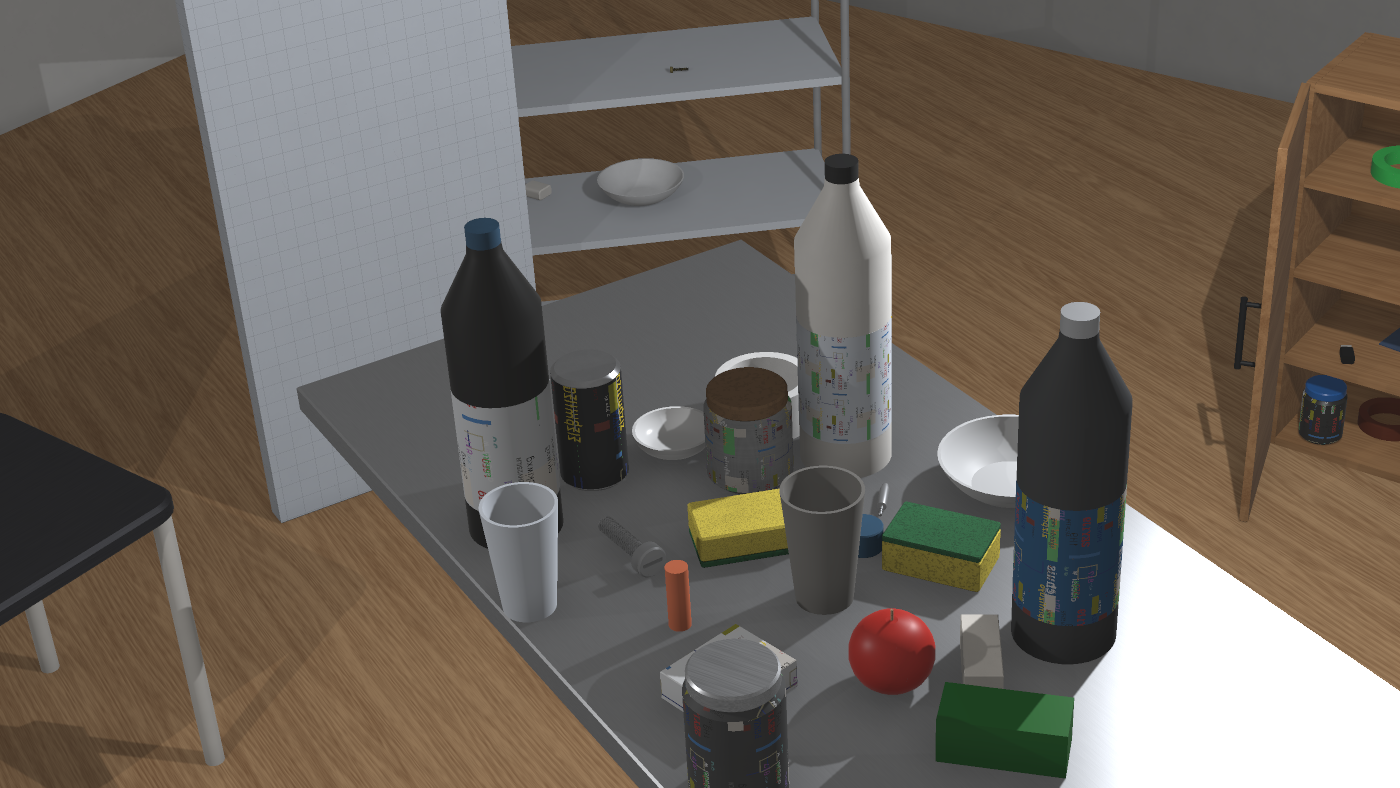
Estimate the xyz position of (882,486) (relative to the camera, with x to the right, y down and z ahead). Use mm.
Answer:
(170, 86, 1958)

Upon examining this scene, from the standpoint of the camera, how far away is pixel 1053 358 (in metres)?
1.626

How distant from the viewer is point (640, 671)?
69.21 inches

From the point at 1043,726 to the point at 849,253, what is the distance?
18.70 inches

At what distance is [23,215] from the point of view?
182.30 inches

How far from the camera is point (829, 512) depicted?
174.4 cm

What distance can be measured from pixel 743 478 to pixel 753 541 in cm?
9.9

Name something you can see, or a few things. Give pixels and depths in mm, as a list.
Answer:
- block [1004, 729]: 1611 mm
- jar [748, 430]: 1928 mm

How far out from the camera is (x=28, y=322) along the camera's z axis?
421.1 cm

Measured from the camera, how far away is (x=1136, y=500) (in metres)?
3.497

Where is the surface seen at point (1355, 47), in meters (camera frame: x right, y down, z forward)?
(1.056, -0.558, 3.379)

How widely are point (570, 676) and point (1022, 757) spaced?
0.385 metres

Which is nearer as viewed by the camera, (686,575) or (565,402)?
(686,575)

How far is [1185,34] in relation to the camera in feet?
16.061

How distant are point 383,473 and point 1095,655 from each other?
0.713 m

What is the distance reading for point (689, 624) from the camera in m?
1.803

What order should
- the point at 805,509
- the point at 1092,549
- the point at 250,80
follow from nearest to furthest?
the point at 1092,549 → the point at 805,509 → the point at 250,80

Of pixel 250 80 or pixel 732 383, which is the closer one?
pixel 732 383
